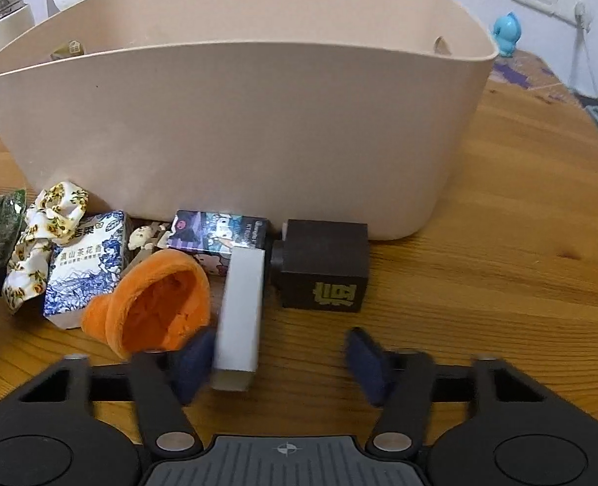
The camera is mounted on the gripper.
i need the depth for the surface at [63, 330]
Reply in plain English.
Seen from the camera, the surface at [63, 330] lies at a depth of 16.8 centimetres.

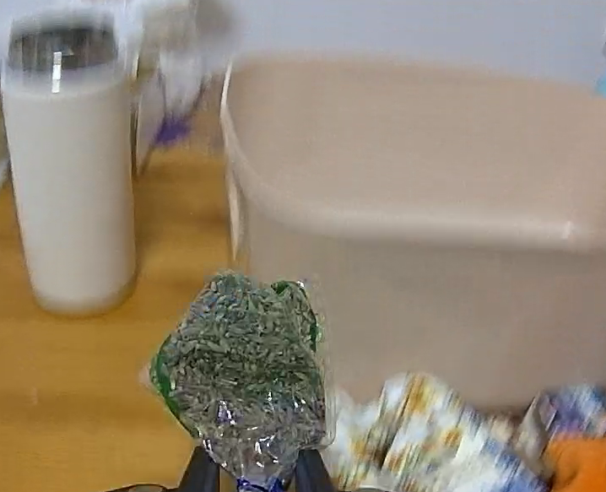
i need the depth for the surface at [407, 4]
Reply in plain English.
Seen from the camera, the surface at [407, 4] lies at a depth of 66.8 centimetres.

